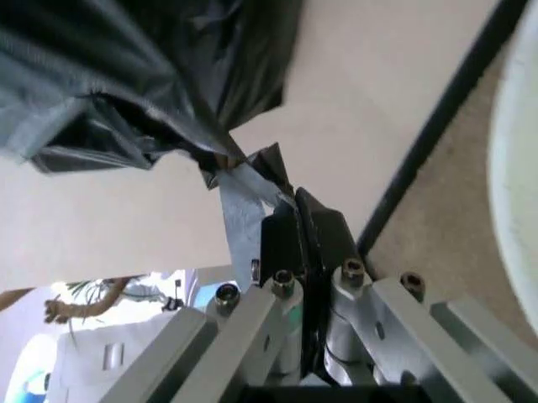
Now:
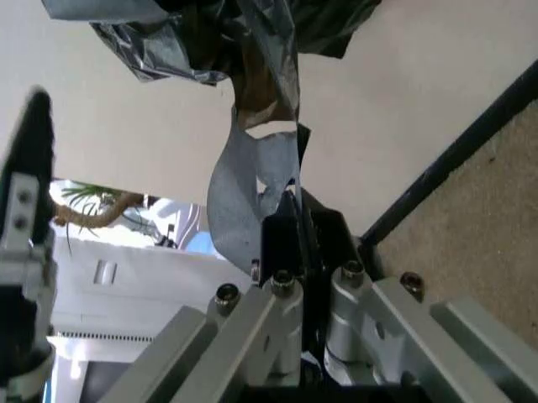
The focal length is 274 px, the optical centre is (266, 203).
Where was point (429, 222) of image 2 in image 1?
[409, 221]
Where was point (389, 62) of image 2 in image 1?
[333, 96]
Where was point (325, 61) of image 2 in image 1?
[273, 114]
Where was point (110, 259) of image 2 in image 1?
[116, 341]
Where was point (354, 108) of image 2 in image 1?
[312, 143]
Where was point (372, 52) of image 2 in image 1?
[316, 93]
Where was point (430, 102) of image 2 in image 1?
[381, 117]
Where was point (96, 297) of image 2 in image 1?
[107, 384]
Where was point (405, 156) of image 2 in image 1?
[372, 168]
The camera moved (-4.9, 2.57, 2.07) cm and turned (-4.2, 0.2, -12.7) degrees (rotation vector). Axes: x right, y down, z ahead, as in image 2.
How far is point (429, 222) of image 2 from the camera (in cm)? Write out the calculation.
Match in image 1: (409, 221)
Lens distortion: small
Without the rotation = (409, 221) rotated by (4.2, -0.2, 12.7) degrees = (402, 232)
Shift in x = 402 - 429 = -27 px
Pixels from centre = 402 - 266 = 136 px
Depth = (focal length · move right - pixels from centre · move ahead) / shift = (274 · (-4.9) - 136 · 2.07) / (-27) = (-1342.6 - 281.52) / (-27) = -1624.12 / (-27) = 60.2 cm
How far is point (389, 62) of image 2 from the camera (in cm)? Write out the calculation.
Match in image 1: (333, 96)
Lens distortion: small, but non-square pixels can throw off triangulation
Depth by eye ≈ 40.5 cm
